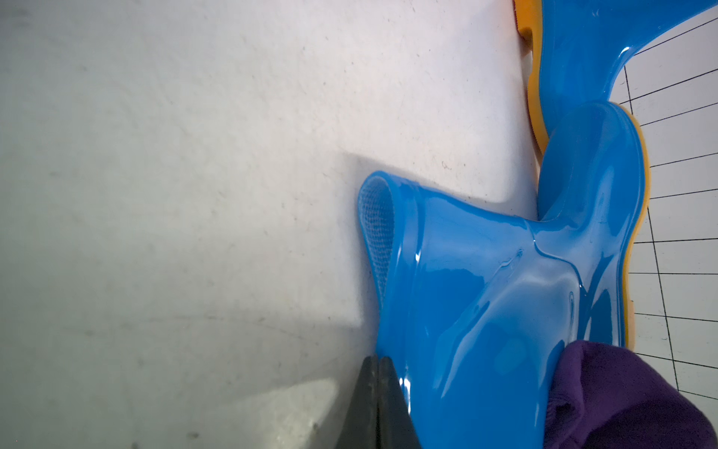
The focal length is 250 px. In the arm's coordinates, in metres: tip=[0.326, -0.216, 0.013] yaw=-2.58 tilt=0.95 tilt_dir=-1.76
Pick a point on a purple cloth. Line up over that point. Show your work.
Purple cloth: pixel (614, 406)
Where the gripper would land: (364, 366)
Gap right in the picture ≈ 0.156 m
Gap up in the picture ≈ -0.045 m
Picture right, in the arm's axes = (cos(yaw), sin(yaw)) = (cos(-2.58), sin(-2.58)) = (-0.846, -0.533)
Picture up, in the arm's axes = (-sin(yaw), cos(yaw)) = (0.533, -0.846)
Move = gap right · picture right + gap up · picture up = 0.156 · (-0.846, -0.533) + (-0.045) · (0.533, -0.846) = (-0.156, -0.045) m
Goal = tip + move = (0.326, -0.216) + (-0.156, -0.045) = (0.170, -0.261) m
Distance to move = √((-0.156)² + (-0.045)²) = 0.162 m
Lined up already (within 0.02 m)? 0.162 ≥ 0.02, so no
